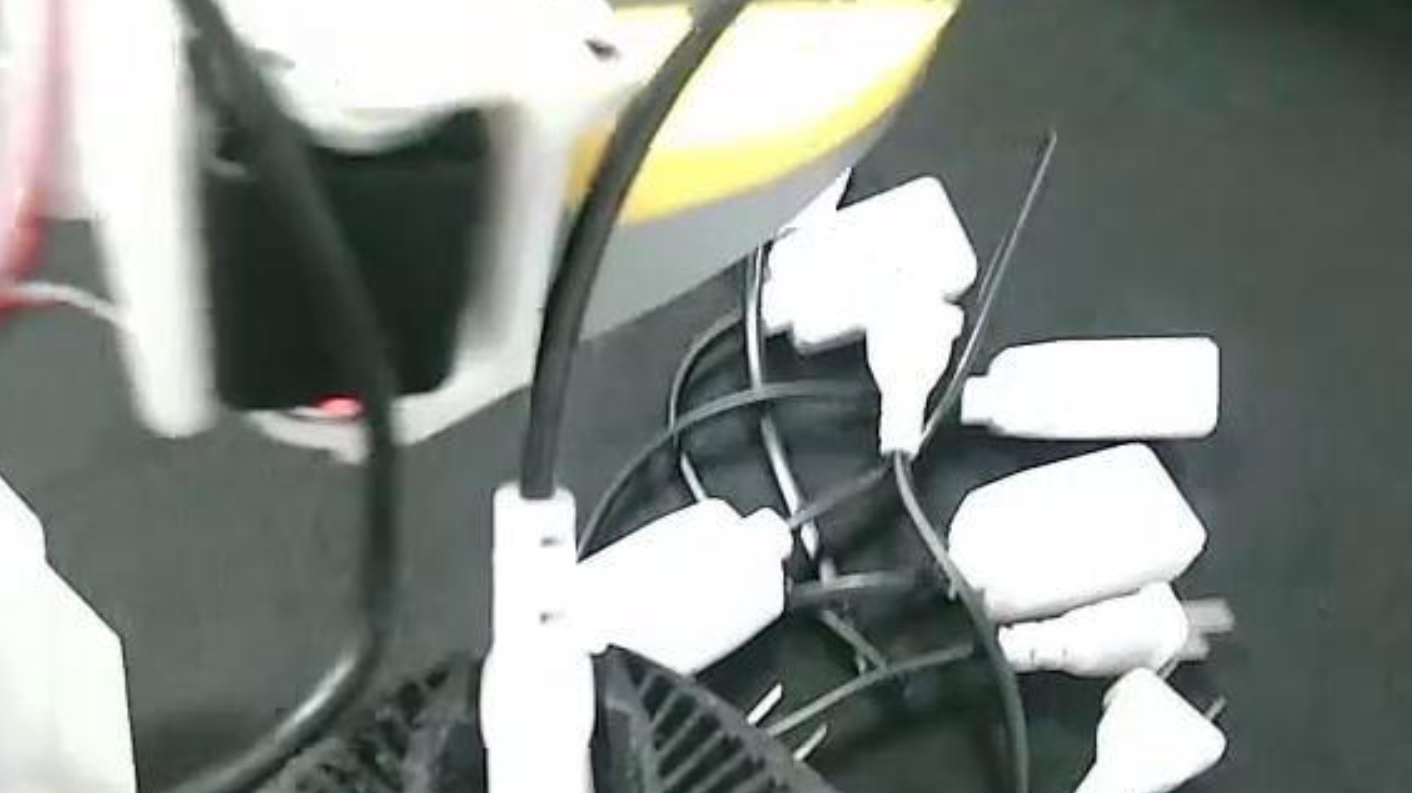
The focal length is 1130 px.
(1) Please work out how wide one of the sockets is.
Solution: 3.4 centimetres
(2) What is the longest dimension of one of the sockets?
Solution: 5.4 centimetres
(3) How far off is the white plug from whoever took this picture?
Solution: 11.6 centimetres
